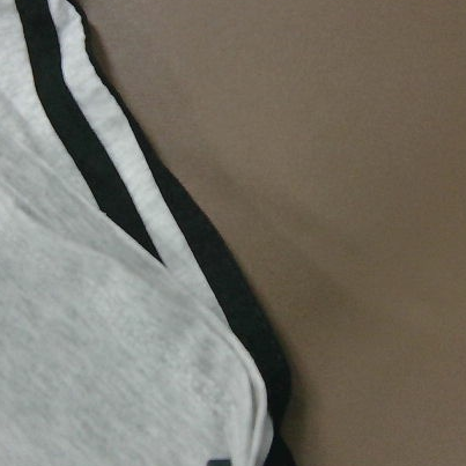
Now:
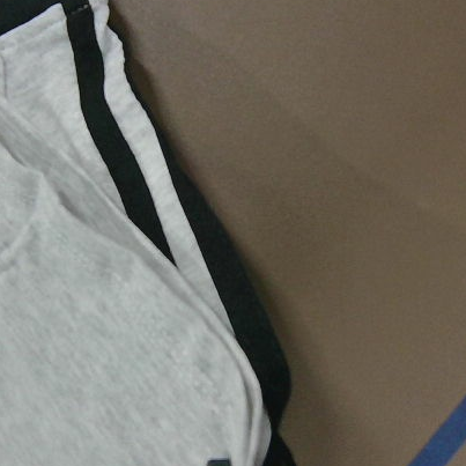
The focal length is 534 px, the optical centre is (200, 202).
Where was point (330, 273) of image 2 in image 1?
[369, 282]
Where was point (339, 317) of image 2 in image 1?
[382, 337]
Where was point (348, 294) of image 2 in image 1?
[393, 308]
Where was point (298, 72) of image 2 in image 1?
[326, 40]
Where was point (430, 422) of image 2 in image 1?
out of view
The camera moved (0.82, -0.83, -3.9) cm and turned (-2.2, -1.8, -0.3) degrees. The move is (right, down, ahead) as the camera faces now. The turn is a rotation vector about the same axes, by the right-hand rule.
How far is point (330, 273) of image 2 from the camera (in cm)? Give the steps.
Same point in image 1: (369, 282)
Lens distortion: small
With the camera's turn undone = (369, 282) rotated by (2.2, 1.8, 0.3) degrees = (386, 263)
Parallax in x = 386 − 330 = 56 px
Pixels from centre = 386 − 200 = 186 px
Depth = (focal length × move right − pixels from centre × move ahead) ÷ parallax = (534 × 0.82 − 186 × (-3.9)) ÷ 56 = (437.88 − (-725.4)) ÷ 56 = 1163.28 ÷ 56 = 20.8 cm
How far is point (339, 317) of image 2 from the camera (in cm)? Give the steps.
Same point in image 1: (382, 337)
Lens distortion: small
With the camera's turn undone = (382, 337) rotated by (2.2, 1.8, 0.3) degrees = (399, 318)
Parallax in x = 399 − 339 = 60 px
Pixels from centre = 399 − 200 = 199 px
Depth = (focal length × move right − pixels from centre × move ahead) ÷ parallax = (534 × 0.82 − 199 × (-3.9)) ÷ 60 = (437.88 − (-776.1)) ÷ 60 = 1213.98 ÷ 60 = 20.2 cm
